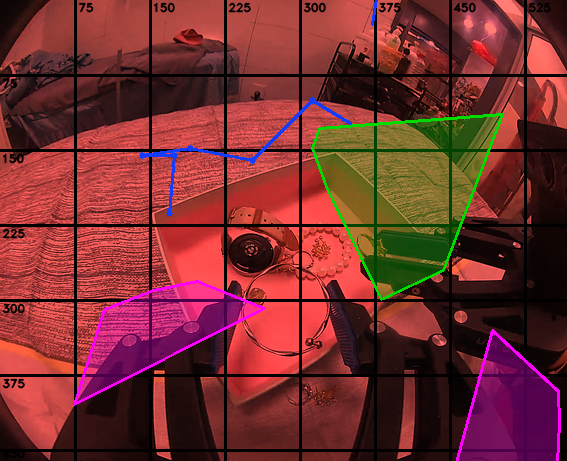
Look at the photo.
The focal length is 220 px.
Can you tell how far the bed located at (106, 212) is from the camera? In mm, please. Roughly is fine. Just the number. 180
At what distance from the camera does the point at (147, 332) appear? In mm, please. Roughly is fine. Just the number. 134
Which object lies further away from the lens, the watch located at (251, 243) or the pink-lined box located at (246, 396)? watch
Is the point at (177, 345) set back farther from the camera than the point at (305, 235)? Nope
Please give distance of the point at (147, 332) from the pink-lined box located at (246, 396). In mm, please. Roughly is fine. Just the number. 96
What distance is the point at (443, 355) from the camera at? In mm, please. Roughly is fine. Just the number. 51
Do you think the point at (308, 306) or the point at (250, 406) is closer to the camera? point at (250, 406)
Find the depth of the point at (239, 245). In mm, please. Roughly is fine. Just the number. 190
